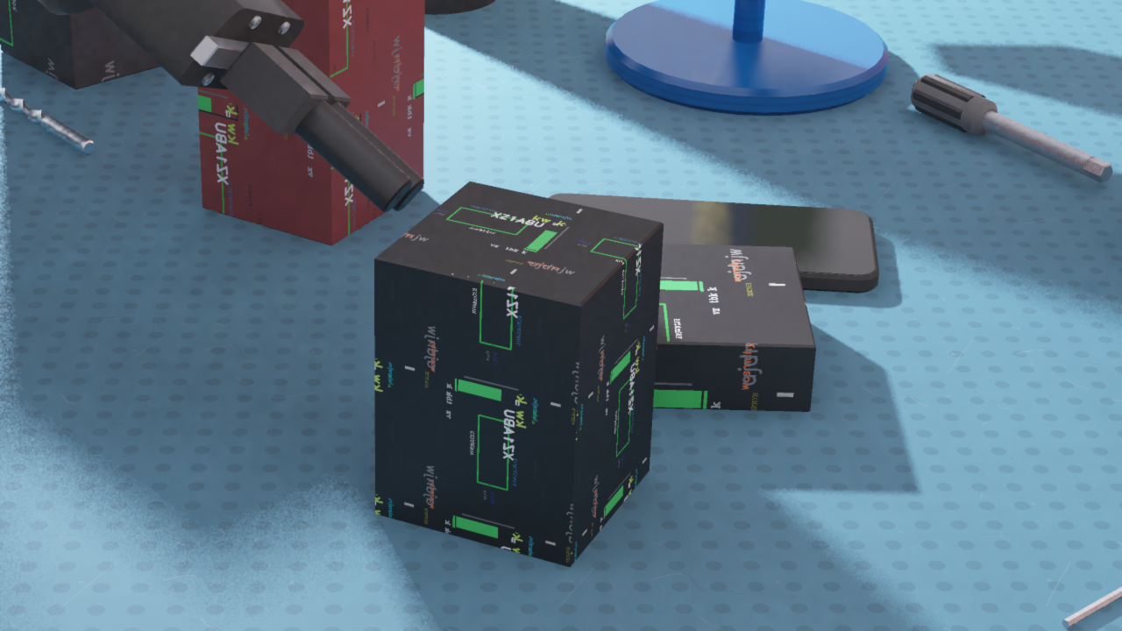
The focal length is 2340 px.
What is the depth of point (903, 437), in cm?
86.1
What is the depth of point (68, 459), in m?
0.83
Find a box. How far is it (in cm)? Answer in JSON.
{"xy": [515, 369], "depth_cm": 75.2}
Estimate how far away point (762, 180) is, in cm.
106.7
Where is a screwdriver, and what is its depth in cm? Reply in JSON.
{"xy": [986, 119], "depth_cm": 110.9}
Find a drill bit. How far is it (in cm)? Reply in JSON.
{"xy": [49, 124], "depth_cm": 108.3}
